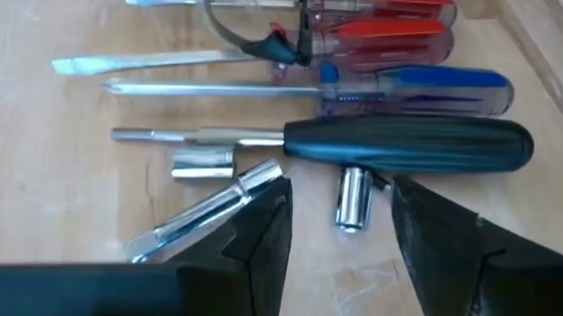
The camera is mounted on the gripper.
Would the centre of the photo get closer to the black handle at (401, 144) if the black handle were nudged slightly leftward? yes
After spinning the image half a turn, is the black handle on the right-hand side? no
